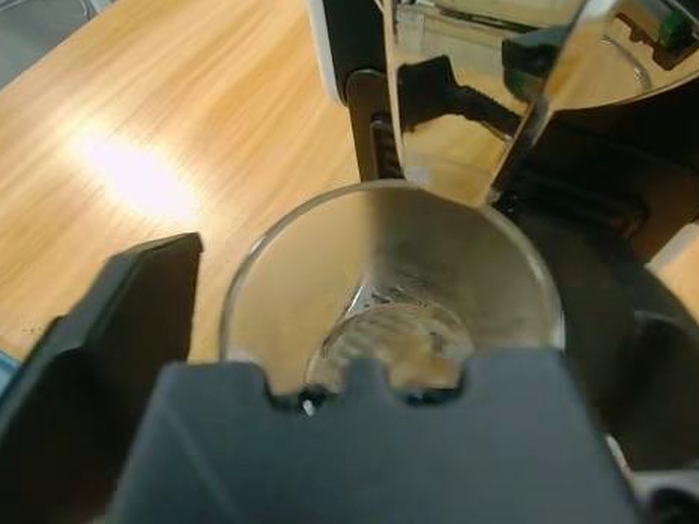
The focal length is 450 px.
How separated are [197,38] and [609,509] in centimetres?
37.7

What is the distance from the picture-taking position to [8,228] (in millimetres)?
262

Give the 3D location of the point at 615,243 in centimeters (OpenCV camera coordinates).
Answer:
(5.5, -0.4, 9.1)

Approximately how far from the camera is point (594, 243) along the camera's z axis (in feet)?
0.303

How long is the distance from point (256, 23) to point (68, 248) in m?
0.211

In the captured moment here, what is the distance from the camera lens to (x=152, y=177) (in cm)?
27.1

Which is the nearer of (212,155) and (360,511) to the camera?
(360,511)

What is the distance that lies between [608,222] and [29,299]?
10.48 inches

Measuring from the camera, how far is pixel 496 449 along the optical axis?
4.7 cm

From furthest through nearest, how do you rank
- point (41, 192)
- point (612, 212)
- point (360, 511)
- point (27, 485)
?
point (41, 192) → point (612, 212) → point (27, 485) → point (360, 511)

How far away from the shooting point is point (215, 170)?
0.269 m

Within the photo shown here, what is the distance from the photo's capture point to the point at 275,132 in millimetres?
280

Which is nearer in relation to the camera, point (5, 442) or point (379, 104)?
point (5, 442)

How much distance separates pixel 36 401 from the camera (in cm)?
6.8

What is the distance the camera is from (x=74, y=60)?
1.111 feet

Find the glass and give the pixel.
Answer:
[391,299]

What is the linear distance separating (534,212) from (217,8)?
339 millimetres

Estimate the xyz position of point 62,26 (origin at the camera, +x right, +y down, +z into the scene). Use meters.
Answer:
(-1.099, -0.904, 1.722)
